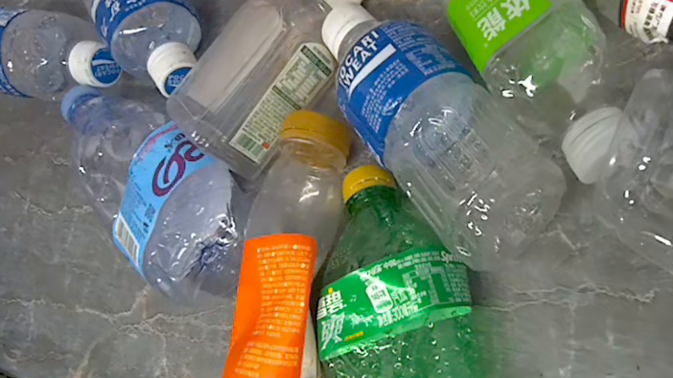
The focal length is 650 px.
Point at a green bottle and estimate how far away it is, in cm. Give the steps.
Location: (397, 331)
Edges: (317, 341), (471, 311)
Size in pixels = √((471 − 317)² + (341 − 311)²) = 157 px
True size ≈ 7.8 cm
Distance from the camera = focal length × true size ÷ size in pixels = 650 × 7.8 ÷ 157 = 32.3 cm
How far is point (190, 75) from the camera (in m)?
0.40
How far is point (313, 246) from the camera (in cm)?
33.4
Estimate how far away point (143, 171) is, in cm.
40.2
